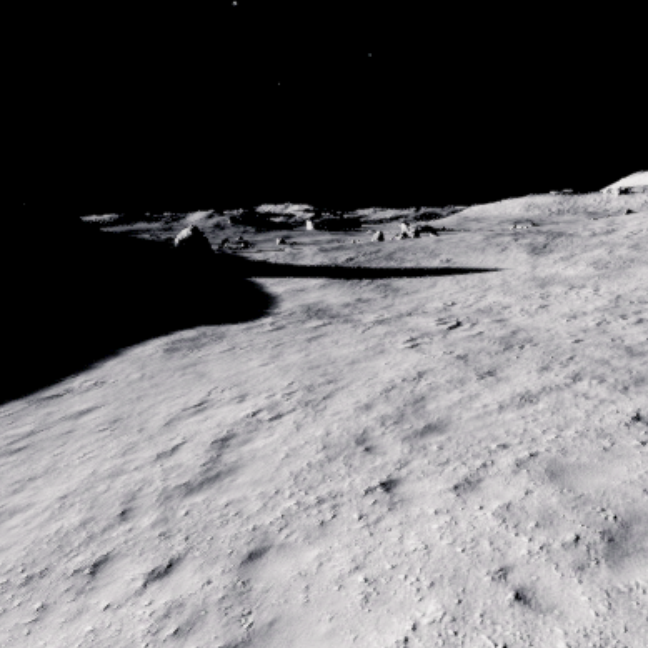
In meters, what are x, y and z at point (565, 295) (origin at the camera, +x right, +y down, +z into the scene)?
(9.88, -1.11, 23.74)

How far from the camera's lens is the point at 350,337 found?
19.8 metres

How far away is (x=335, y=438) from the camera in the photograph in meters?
9.80

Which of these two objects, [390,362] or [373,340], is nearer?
[390,362]

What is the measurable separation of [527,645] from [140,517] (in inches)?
223

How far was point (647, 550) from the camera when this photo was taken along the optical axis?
5678 mm

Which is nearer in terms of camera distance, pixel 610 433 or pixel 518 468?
pixel 518 468

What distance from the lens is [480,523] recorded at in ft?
21.3

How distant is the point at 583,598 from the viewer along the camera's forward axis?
5.09 metres

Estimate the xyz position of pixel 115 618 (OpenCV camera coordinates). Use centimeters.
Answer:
(-237, 336, 571)

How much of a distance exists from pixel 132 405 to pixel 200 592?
8883 mm

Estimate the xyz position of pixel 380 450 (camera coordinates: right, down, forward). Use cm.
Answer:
(89, 214, 904)

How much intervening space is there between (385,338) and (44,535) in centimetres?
1282

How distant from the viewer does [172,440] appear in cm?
1108

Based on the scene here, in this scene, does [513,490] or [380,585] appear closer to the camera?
[380,585]

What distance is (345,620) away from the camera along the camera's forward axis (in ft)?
17.1

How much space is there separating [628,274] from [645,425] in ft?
67.2

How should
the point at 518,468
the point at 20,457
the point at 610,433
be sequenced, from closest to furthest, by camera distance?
the point at 518,468 < the point at 610,433 < the point at 20,457

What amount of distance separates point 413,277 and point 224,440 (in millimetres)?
28328

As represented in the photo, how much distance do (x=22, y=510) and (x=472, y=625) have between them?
25.4 feet

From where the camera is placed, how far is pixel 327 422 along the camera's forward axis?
1071 cm

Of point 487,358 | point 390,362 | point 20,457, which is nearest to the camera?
point 20,457

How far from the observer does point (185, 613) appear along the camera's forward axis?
564 cm
